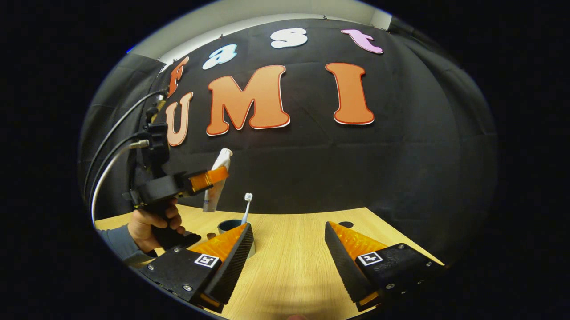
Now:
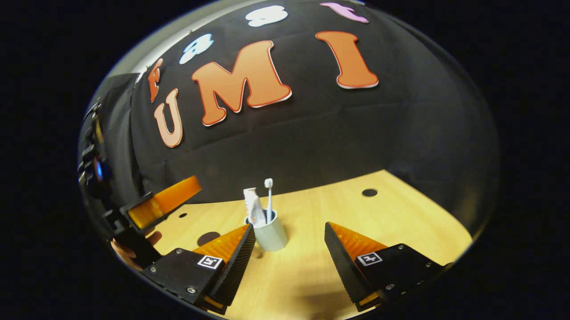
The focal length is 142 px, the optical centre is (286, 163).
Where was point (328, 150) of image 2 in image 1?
[313, 180]
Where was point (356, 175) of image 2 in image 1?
[337, 209]
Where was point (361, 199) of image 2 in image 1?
hidden
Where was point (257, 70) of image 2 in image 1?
[265, 93]
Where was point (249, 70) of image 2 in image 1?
[258, 91]
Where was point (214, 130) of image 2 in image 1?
[215, 140]
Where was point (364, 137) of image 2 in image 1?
[350, 172]
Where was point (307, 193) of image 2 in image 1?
[284, 217]
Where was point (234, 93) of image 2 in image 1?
[240, 111]
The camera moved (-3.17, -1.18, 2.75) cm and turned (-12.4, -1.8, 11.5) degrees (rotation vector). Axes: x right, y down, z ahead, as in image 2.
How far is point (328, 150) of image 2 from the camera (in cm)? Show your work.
In image 1: (313, 180)
Lens distortion: small
Without the rotation = (313, 180) rotated by (12.4, 1.8, -11.5) degrees = (317, 143)
Disparity in x = 317 - 328 = -11 px
Pixels from centre = 317 - 286 = 31 px
Depth = (focal length * move right - pixels from centre * move ahead) / disparity = (142 * (-3.17) - 31 * 2.75) / (-11) = (-450.14 - 85.25) / (-11) = -535.39 / (-11) = 48.7 cm
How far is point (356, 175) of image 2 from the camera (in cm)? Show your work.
In image 1: (337, 209)
Lens distortion: too large to triangulate
Estimated depth ~ 50.6 cm
